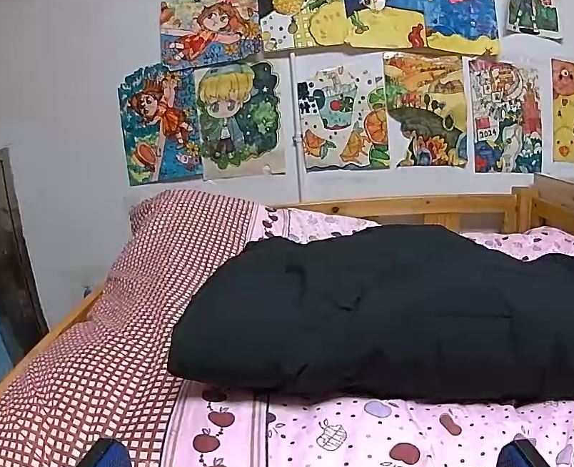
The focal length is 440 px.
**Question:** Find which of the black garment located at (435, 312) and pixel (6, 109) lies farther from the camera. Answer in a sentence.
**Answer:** Between pixel (6, 109) and the black garment located at (435, 312), the one that lies farther from the camera is pixel (6, 109).

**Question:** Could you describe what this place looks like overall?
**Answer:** It looks like a bedroom with a wooden-framed bed covered in pink and checked bedding. A dark piece of fabric that looks like clothing lies across the bed, and bright, cartoon-like artwork decorates the pale wall behind it.

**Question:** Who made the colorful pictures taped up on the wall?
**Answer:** The photo doesn't show who made them, so I can't tell.

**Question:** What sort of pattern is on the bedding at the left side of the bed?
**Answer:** It has a red and white checked pattern.

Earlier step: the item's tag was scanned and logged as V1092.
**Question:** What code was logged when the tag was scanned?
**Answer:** V1092

